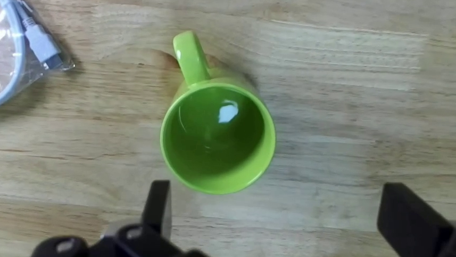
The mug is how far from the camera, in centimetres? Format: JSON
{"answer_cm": 37.8}

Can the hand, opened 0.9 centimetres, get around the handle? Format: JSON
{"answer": false}

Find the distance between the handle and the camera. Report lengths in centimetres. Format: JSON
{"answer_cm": 28.4}

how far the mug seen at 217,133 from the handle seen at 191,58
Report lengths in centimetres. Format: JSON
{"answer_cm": 10.9}

